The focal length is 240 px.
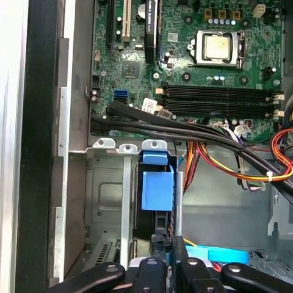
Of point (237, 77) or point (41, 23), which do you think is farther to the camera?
point (237, 77)

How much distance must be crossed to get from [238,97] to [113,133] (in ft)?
0.544

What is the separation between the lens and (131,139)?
1.006ft

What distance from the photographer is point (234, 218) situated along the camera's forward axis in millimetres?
321

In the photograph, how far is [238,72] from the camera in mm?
312

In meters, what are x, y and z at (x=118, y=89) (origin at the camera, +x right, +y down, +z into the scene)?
(-0.035, -0.072, 0.308)

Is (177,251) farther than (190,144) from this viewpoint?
No

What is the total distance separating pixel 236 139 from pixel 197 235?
143 mm

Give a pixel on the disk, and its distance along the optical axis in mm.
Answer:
(157, 188), 164 mm

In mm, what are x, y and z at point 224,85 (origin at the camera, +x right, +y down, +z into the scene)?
(102, -79, 310)

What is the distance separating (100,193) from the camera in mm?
316

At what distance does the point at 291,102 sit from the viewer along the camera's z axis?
303 millimetres

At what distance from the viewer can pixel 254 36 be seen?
1.031 feet

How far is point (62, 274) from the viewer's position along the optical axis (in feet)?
0.501

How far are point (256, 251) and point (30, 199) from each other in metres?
0.298

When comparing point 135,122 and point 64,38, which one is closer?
point 64,38

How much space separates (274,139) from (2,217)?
35.8cm

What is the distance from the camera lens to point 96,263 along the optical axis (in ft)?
0.795
